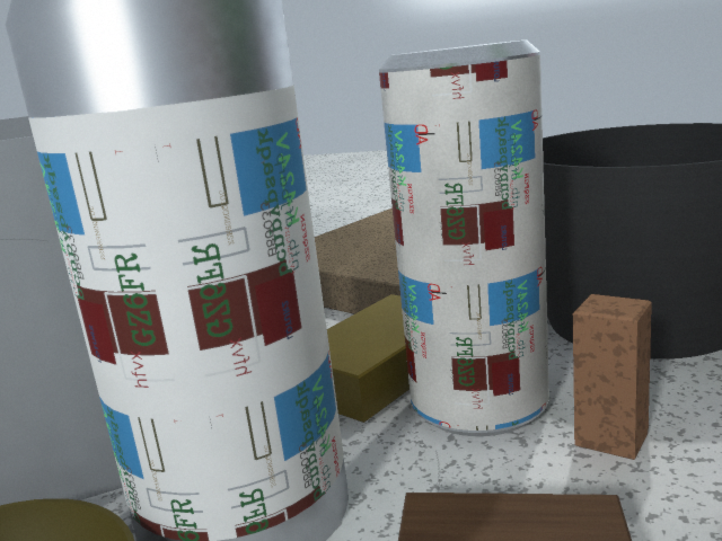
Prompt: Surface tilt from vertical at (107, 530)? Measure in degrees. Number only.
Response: 16

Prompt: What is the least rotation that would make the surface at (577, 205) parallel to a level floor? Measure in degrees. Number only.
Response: 87

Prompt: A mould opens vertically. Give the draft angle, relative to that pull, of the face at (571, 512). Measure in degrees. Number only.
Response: 90

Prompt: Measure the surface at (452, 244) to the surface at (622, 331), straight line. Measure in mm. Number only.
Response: 59

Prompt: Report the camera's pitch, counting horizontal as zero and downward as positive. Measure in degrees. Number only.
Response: 18

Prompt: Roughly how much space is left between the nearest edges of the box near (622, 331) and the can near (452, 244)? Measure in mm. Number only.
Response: 15

